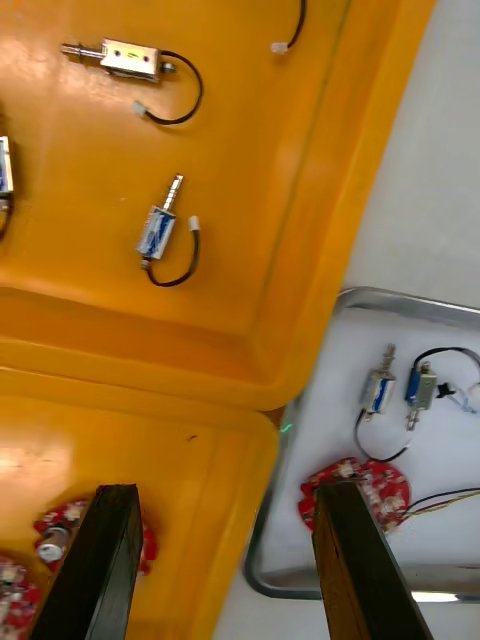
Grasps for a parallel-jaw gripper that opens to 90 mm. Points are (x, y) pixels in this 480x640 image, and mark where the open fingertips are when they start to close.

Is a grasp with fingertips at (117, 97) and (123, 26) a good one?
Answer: Yes

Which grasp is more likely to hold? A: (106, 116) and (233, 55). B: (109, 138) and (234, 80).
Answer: B

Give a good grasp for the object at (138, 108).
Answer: [[169, 95], [192, 143]]

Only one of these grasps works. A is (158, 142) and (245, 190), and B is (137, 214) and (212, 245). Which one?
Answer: B

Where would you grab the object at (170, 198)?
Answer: [[130, 214], [217, 250]]

